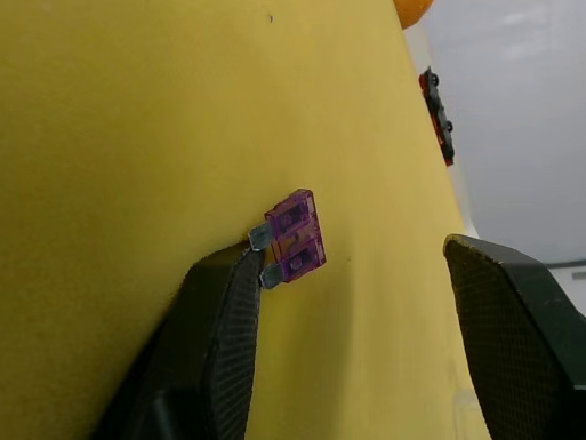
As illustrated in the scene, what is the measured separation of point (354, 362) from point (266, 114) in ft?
0.229

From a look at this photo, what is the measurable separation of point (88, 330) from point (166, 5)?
0.193ft

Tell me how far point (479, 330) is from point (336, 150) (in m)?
0.081

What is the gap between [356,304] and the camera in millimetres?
132

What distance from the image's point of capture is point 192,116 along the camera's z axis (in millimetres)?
85

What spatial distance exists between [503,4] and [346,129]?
0.805 m

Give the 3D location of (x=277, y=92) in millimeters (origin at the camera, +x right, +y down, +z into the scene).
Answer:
(-4, -33, 116)

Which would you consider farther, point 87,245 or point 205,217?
point 205,217

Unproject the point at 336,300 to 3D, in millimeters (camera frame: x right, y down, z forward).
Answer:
(11, 21, 118)

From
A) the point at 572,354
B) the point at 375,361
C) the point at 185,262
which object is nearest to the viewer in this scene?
the point at 572,354

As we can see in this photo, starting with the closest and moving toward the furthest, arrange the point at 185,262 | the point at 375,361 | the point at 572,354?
the point at 572,354
the point at 185,262
the point at 375,361

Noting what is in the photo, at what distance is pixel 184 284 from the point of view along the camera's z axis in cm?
7.2

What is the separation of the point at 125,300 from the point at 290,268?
0.039m

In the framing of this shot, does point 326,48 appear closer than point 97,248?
No

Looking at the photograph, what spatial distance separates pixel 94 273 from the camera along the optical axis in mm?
62

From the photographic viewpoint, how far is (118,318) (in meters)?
0.063

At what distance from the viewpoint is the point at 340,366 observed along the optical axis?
0.115 metres

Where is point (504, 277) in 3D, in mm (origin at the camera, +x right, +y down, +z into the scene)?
(32, 9, 67)

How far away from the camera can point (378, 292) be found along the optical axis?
0.502 ft

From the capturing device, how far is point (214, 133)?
0.090 meters

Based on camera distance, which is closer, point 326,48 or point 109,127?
point 109,127

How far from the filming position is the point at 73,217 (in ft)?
0.201

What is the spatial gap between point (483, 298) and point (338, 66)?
0.113 meters
